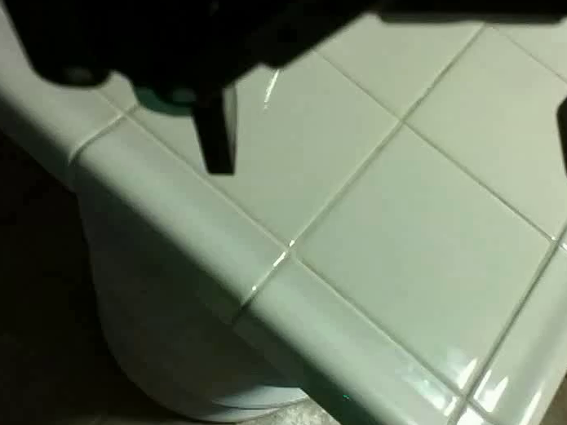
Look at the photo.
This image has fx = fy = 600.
Query: please estimate depth for the surface at (108,202)
A rough figure will do.
Result: 310 millimetres
Query: please estimate depth for the surface at (188,155)
A rough figure will do.
Result: 311 millimetres
Query: please estimate depth for the surface at (173,251)
A rough figure will do.
Result: 303 millimetres
Query: please estimate depth for the surface at (279,343)
A rough figure will do.
Result: 297 millimetres
Query: please estimate depth for the surface at (234,293)
A rough figure will do.
Result: 294 millimetres
Query: Estimate the true distance between the surface at (108,202) and the surface at (234,293). A rough figure will do.
Result: 82 millimetres
